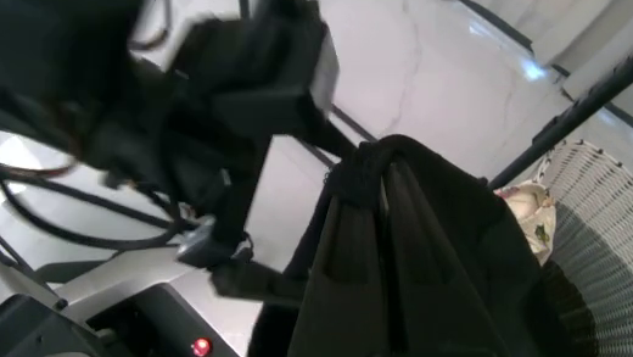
- sensor-to-spot at (563,288) distance (centimeters): 83
- distance from camera to the spot at (33,241) (centimeters): 92
- depth reading for the spot at (460,98) (centimeters): 123
